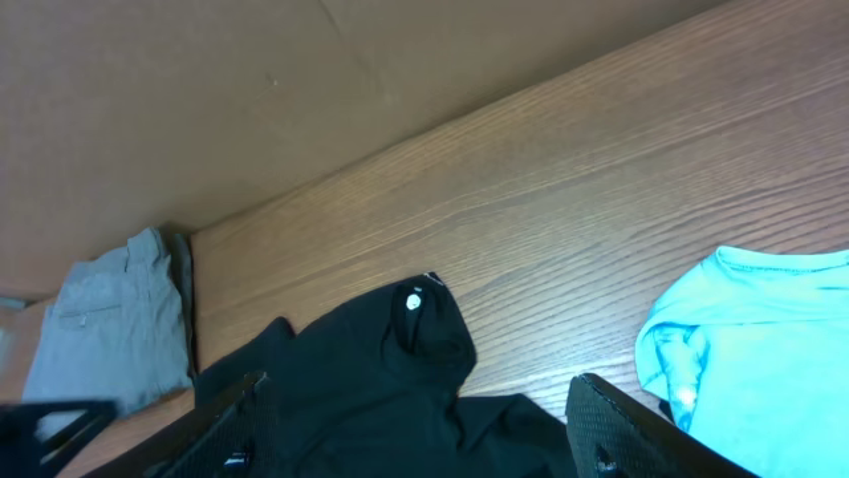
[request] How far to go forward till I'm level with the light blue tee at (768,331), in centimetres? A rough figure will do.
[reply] Roughly 25 centimetres
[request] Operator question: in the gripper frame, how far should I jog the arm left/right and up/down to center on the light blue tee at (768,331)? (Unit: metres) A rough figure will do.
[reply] Right: 0.31 metres and down: 0.17 metres
